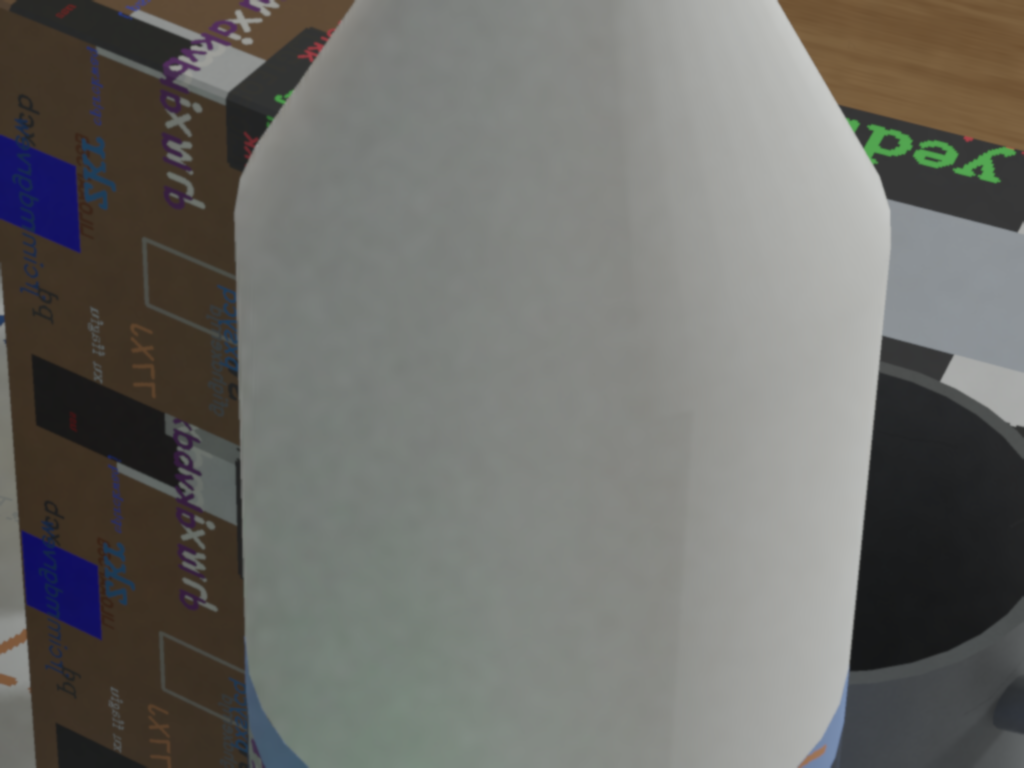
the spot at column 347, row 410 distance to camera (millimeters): 542
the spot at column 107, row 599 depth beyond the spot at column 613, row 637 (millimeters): 177
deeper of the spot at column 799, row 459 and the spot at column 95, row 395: spot at column 95, row 395
